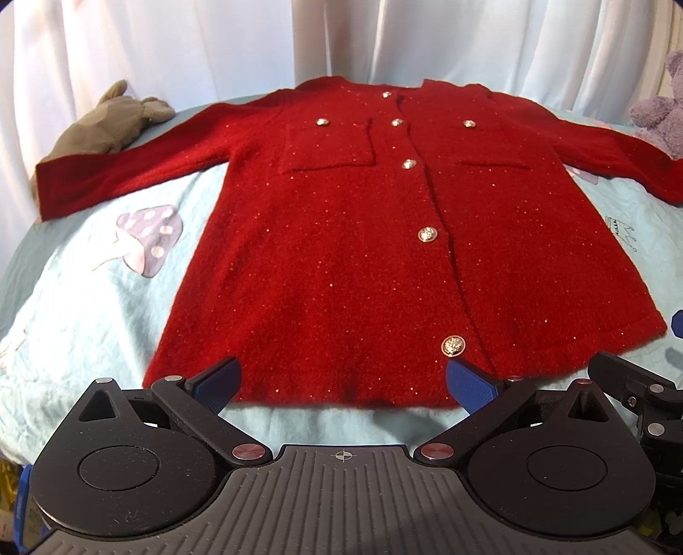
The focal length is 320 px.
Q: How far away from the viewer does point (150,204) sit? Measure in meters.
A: 0.337 meters.
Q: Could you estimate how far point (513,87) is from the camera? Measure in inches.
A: 21.1 inches.
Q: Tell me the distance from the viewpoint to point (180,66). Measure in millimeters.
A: 499 millimeters.
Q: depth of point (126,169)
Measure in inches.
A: 15.6 inches.
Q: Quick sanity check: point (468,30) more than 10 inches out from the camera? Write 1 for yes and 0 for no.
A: 1
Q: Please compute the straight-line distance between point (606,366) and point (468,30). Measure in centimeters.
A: 64.7 centimeters.
